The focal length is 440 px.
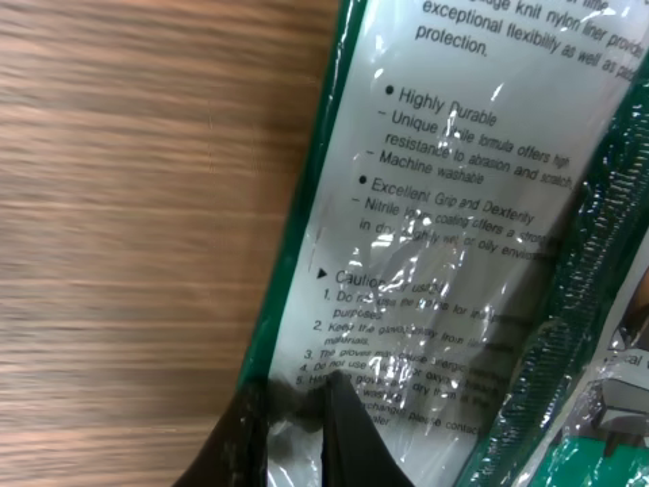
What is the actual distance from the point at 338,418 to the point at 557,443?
6.7 centimetres

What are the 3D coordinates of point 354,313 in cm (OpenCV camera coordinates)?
(0.6, 1.4, 8.7)

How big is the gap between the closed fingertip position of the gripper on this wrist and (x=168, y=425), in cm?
2.9

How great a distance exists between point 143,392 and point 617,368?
10.6cm

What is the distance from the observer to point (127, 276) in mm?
84

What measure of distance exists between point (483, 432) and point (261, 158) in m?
0.079

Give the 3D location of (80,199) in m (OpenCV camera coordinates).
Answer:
(-0.045, -0.008, 0.078)

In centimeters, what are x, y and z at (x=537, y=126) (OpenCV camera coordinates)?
(3.9, -2.2, 8.4)

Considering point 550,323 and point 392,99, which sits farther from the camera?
point 550,323

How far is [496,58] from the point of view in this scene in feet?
0.258

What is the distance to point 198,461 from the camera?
59 millimetres

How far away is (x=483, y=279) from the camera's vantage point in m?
0.092

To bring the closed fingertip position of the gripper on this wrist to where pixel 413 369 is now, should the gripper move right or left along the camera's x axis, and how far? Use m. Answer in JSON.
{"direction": "right", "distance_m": 0.026}

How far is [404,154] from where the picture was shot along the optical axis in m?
0.080

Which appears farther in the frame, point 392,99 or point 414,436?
point 414,436

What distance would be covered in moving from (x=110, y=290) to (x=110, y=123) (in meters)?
0.032

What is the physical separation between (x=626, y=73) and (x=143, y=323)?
105 mm

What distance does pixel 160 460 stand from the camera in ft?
0.325

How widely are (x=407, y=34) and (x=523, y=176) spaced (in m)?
0.035

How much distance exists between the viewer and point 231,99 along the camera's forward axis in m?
0.080

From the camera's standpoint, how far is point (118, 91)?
7.4 cm

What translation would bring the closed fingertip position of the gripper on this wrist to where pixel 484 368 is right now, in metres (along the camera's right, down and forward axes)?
(0.042, -0.006, 0.004)

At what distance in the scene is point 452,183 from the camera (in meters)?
0.084
